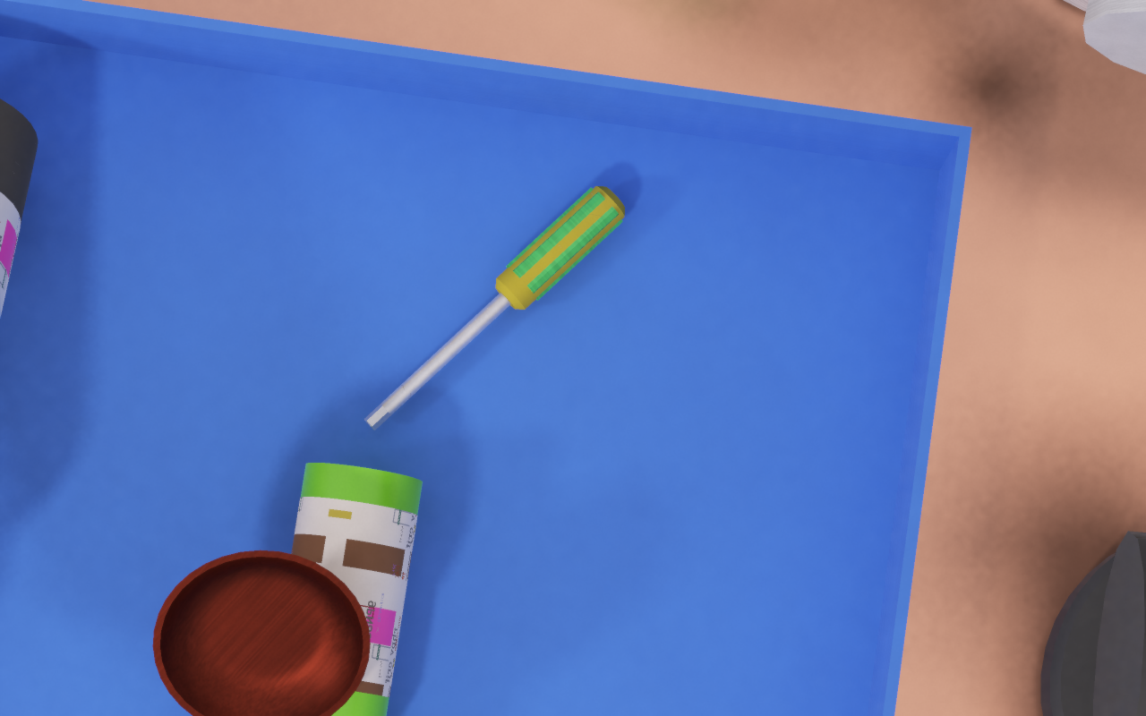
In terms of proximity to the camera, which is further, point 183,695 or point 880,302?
point 880,302

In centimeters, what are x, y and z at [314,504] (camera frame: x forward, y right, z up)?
(129.0, -11.1, -6.3)

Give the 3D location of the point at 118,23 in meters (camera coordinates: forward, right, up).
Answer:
(1.306, -0.198, 0.146)

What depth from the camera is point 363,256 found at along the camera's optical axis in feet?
4.432

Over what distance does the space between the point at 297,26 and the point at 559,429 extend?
0.723 feet

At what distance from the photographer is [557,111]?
1.350 metres

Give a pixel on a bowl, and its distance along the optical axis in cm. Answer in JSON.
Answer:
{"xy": [261, 638], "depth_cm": 126.4}

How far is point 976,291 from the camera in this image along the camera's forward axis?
1350 mm

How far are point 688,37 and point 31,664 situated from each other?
0.407m

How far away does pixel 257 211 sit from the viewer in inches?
53.30

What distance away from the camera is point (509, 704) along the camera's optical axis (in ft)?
4.338

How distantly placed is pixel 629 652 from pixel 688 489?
77 mm

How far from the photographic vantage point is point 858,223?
1352mm

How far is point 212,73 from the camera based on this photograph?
1.363 meters

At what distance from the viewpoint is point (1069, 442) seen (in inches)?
52.77

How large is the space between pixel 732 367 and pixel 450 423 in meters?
0.129

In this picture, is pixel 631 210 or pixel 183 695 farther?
pixel 631 210
